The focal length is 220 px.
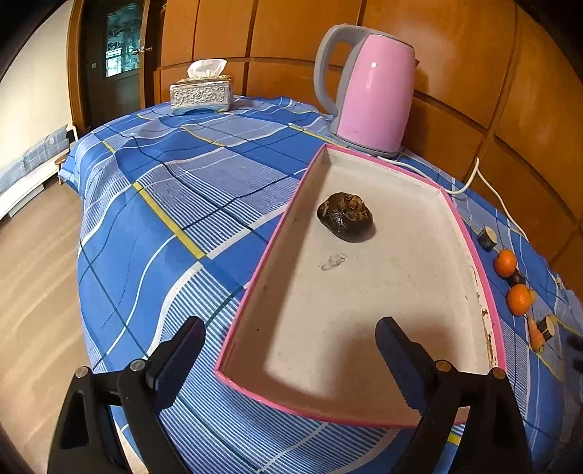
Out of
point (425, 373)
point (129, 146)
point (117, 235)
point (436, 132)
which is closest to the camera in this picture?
point (425, 373)

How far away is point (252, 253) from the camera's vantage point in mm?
168

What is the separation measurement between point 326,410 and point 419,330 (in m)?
0.09

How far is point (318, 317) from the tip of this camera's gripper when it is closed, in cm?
2.1

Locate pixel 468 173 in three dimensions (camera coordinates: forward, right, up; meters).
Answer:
(0.391, 0.439, 0.195)

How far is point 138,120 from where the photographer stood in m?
0.45

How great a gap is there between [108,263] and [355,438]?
0.27 meters

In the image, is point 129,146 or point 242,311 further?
point 129,146

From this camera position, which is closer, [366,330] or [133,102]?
[366,330]

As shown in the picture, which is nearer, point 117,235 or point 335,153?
point 117,235

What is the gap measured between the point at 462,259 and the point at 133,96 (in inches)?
156.14

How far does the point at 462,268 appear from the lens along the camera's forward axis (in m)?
0.18

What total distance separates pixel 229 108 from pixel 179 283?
0.56m

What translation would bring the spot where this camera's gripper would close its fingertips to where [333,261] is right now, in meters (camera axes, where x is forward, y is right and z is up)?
(0.041, 0.034, 0.028)

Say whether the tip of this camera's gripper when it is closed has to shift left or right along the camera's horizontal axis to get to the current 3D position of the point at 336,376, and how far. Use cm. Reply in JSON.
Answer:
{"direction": "right", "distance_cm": 2.7}

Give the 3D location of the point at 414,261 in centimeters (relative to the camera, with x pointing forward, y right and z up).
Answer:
(18.5, 11.5, -0.8)

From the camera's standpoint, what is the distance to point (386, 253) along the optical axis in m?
0.19

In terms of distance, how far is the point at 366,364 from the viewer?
0.12 metres

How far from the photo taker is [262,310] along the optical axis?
135 millimetres

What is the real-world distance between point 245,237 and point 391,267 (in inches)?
4.89

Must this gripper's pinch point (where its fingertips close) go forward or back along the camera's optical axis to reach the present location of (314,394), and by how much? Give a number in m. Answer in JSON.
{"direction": "back", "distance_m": 0.027}

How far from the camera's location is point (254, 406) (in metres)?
0.11

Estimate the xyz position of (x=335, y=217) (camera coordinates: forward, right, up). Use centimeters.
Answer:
(18.3, 3.8, 3.0)

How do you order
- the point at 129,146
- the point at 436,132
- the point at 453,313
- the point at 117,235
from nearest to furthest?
1. the point at 453,313
2. the point at 117,235
3. the point at 129,146
4. the point at 436,132

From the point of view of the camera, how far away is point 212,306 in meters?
0.14

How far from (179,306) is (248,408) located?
83 mm

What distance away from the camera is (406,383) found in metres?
0.07
